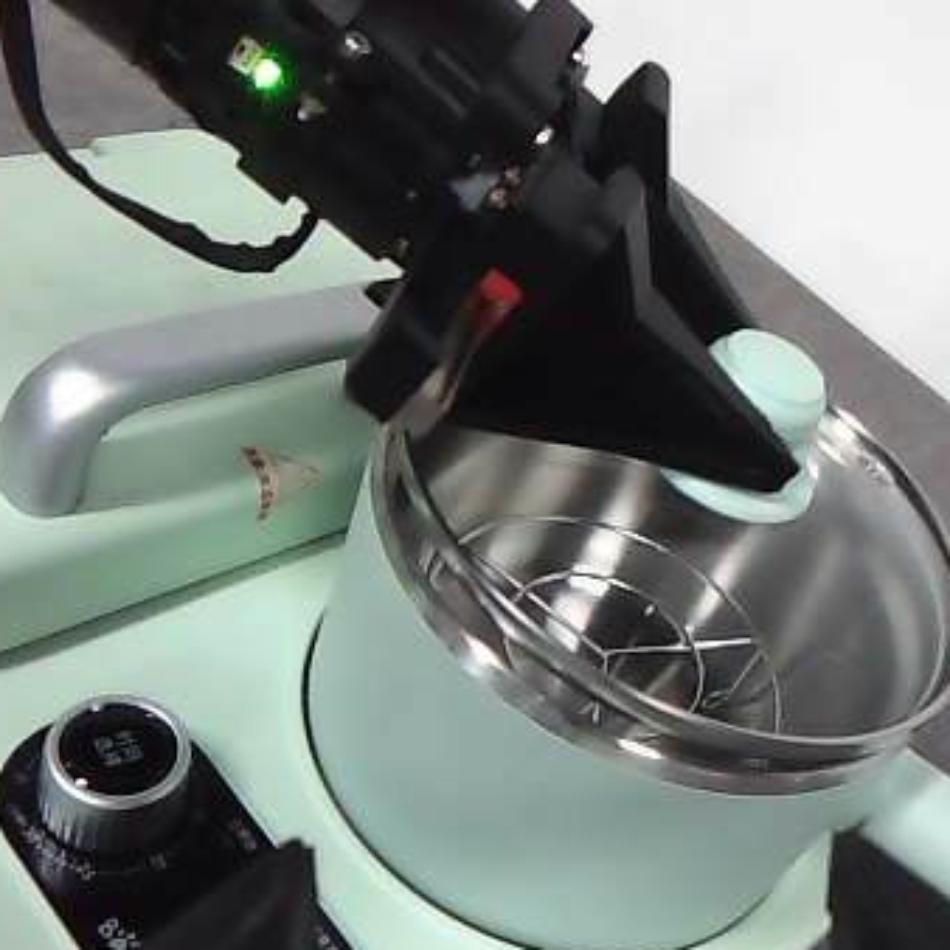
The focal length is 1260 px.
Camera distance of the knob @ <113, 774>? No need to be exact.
29 cm
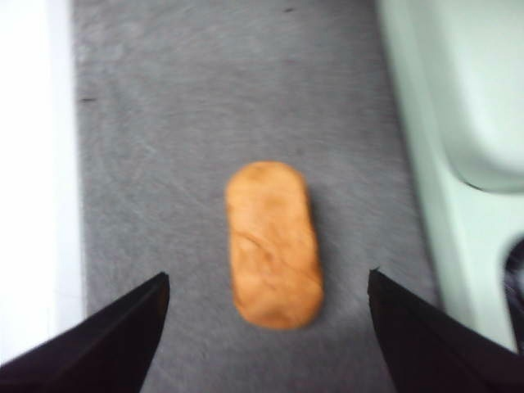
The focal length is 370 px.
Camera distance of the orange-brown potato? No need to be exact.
19 cm
